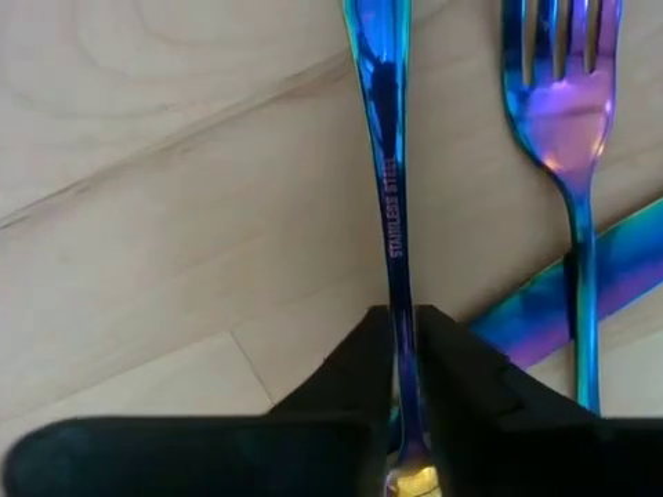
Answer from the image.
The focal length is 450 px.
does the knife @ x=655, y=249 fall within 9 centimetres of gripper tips yes
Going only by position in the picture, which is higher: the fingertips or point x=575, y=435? the fingertips
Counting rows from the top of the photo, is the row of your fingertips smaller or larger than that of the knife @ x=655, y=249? larger
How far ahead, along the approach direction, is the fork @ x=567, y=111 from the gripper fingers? roughly 0.8 centimetres
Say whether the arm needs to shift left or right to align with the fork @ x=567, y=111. right
